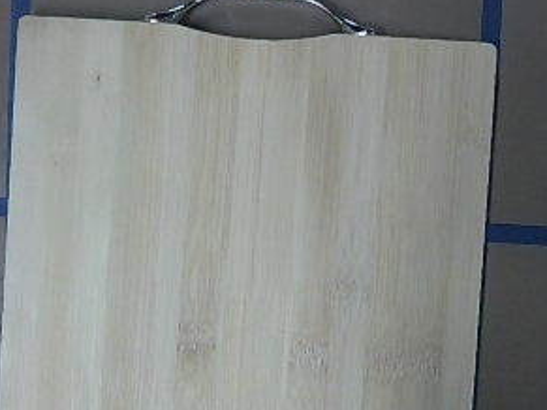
Prompt: please estimate depth for pixel (187, 339)
(in m)
Response: 0.450m.

Prompt: please estimate depth for pixel (502, 403)
(in m)
Response: 0.443m.

Prompt: please estimate depth for pixel (463, 234)
(in m)
Response: 0.432m.

Prompt: please estimate depth for pixel (442, 121)
(in m)
Response: 0.431m.

Prompt: please estimate depth for pixel (91, 100)
(in m)
Response: 0.451m.

Prompt: please estimate depth for pixel (85, 104)
(in m)
Response: 0.451m.

Prompt: distance from camera to pixel (532, 392), in m?
Response: About 0.440m from the camera.

